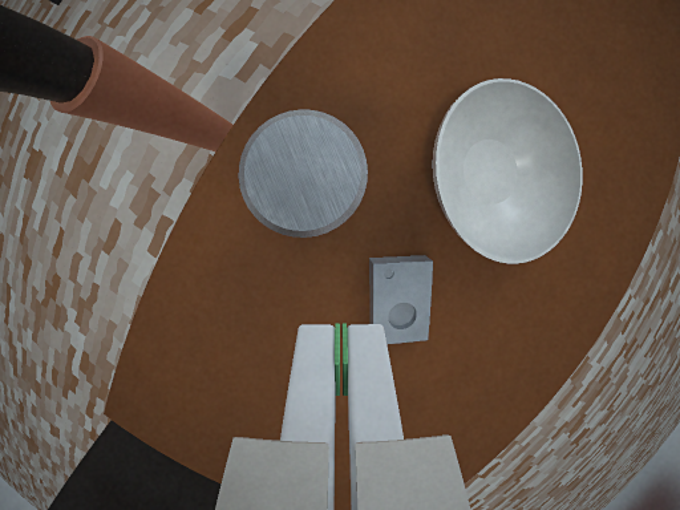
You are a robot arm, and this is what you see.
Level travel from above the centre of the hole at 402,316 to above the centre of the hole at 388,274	0.043 m
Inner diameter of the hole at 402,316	0.027 m
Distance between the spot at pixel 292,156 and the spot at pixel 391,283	0.158 m
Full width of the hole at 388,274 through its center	0.009 m
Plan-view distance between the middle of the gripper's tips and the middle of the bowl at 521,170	0.176 m
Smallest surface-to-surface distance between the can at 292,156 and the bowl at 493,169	0.062 m
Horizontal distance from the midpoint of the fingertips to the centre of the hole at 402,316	0.088 m
